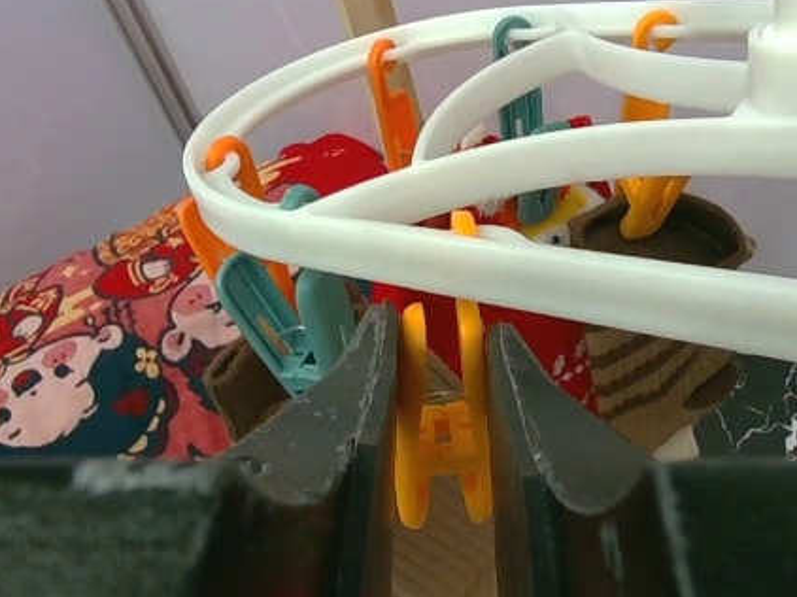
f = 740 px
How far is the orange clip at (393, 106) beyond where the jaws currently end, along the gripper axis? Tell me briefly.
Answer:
About 103 millimeters along the axis.
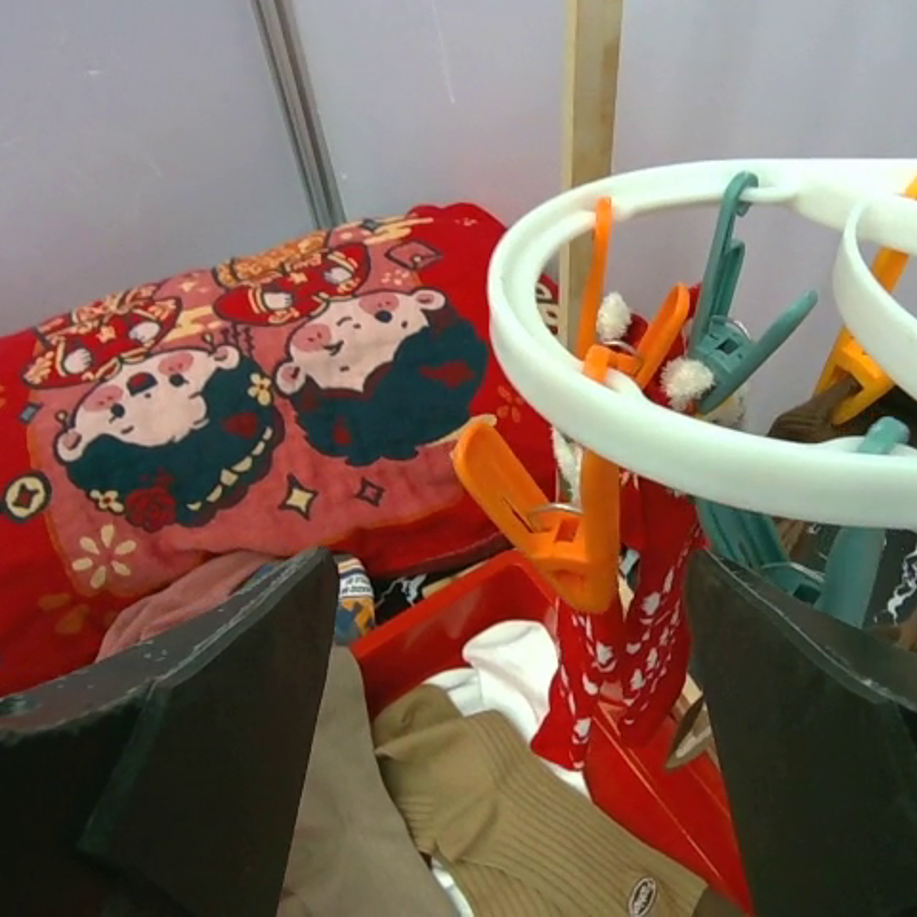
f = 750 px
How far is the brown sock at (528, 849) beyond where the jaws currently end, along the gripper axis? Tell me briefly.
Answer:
About 40 millimeters along the axis.
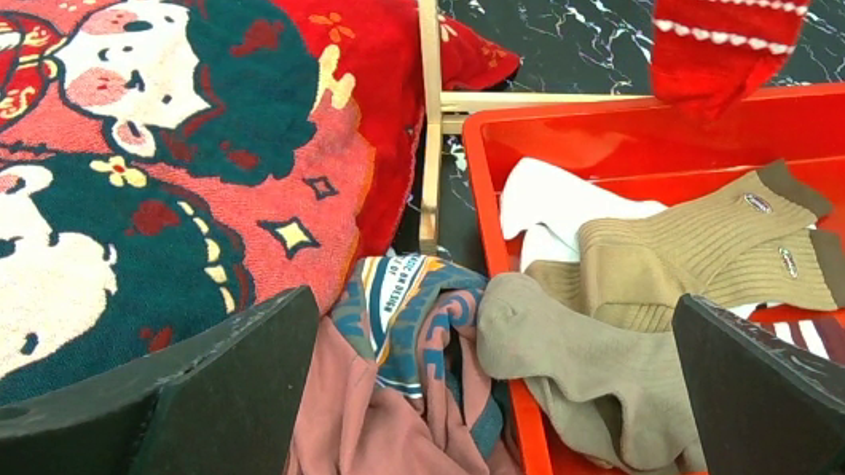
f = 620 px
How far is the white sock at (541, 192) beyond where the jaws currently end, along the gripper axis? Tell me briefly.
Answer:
About 250 millimeters along the axis.
